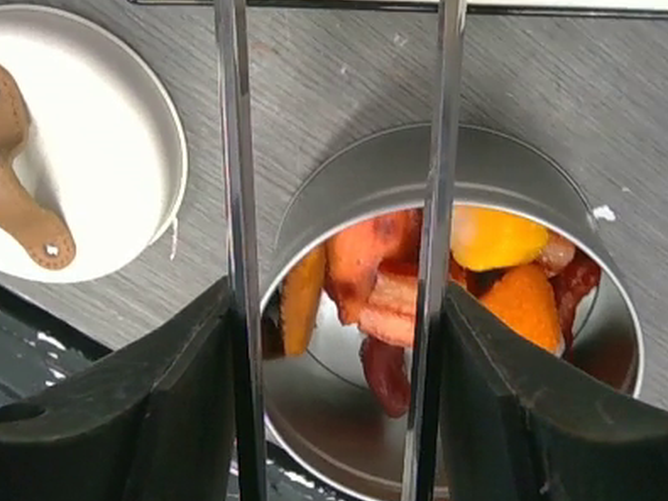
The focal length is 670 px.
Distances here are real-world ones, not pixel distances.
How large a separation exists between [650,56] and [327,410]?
193 millimetres

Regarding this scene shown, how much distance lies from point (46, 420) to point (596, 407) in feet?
0.198

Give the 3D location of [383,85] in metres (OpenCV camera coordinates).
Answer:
(0.018, -0.061, 0.241)

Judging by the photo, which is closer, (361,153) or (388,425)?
(361,153)

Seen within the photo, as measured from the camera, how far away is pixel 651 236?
263mm

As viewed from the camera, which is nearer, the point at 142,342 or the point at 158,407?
the point at 158,407

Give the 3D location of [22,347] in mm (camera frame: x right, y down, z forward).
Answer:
(-148, 46, 321)

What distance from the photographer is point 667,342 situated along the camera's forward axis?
0.944 ft

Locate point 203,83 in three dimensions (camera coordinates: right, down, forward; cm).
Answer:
(-4.9, -6.3, 24.7)

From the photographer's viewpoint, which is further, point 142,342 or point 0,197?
point 0,197

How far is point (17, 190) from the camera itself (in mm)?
229

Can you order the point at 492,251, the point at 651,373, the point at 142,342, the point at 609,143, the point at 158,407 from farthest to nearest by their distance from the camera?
the point at 651,373 → the point at 609,143 → the point at 492,251 → the point at 142,342 → the point at 158,407

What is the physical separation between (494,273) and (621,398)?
0.162 metres

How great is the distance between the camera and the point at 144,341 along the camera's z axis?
4.16 inches

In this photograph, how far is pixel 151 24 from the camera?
0.237m

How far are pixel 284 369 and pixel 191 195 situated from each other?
81mm

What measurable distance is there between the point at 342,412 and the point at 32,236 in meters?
0.149

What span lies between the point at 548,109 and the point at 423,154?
5.5 cm

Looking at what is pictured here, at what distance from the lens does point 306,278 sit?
24.0cm

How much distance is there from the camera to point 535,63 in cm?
23.2

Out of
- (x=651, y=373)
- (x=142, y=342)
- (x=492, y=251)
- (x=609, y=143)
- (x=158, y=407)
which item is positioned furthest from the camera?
(x=651, y=373)

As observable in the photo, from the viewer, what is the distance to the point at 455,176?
0.204 meters

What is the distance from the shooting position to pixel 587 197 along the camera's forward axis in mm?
257
